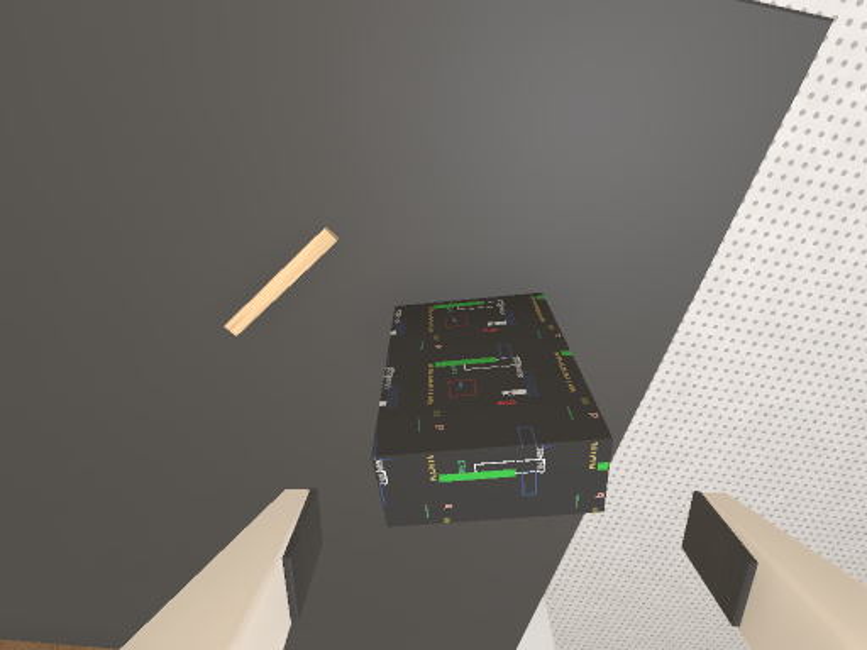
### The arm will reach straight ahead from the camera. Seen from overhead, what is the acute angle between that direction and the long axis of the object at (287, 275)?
48°

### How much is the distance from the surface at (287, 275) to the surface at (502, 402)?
16.7 centimetres

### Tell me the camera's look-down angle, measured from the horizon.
60°

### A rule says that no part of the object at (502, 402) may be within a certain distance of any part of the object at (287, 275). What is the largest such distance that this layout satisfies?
5.9 centimetres

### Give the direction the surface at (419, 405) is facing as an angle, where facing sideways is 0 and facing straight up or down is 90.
0°

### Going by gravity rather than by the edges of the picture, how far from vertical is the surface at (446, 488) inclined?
90°

